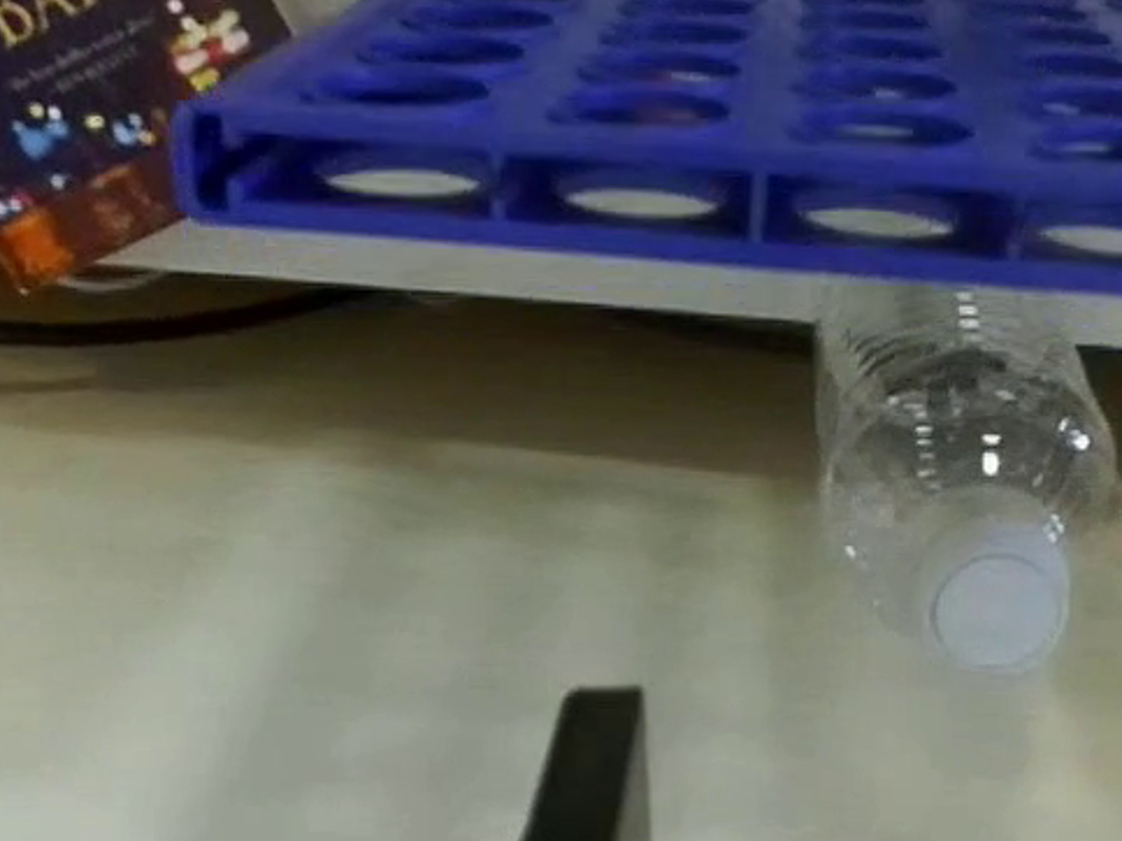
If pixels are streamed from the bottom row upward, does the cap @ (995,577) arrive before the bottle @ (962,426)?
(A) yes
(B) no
(A) yes
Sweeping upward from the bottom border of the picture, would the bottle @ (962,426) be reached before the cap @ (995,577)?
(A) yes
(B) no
(B) no
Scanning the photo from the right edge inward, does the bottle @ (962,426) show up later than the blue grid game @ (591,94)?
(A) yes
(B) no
(B) no
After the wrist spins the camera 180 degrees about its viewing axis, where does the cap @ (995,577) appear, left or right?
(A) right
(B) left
(B) left
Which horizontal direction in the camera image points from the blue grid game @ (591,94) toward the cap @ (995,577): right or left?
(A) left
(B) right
(B) right
